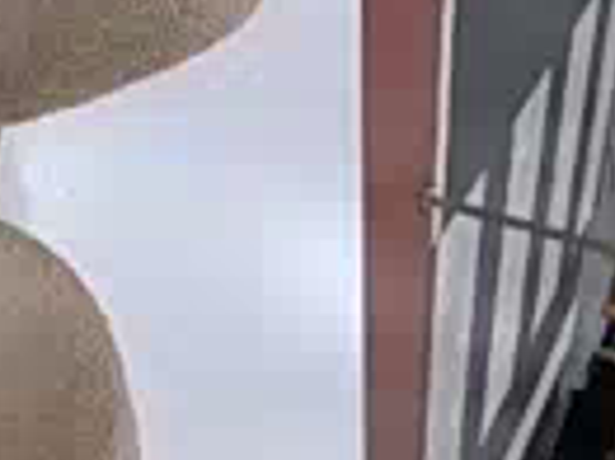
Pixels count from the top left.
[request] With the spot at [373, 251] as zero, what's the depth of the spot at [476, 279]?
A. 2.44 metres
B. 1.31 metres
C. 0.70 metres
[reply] B.
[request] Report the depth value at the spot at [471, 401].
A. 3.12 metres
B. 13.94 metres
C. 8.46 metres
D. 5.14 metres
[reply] D.
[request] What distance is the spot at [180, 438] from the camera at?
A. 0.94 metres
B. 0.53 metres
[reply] B.
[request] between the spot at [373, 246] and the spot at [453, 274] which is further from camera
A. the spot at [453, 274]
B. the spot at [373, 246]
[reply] A.
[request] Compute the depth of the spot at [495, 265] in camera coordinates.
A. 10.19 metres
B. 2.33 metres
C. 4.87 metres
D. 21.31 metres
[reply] C.
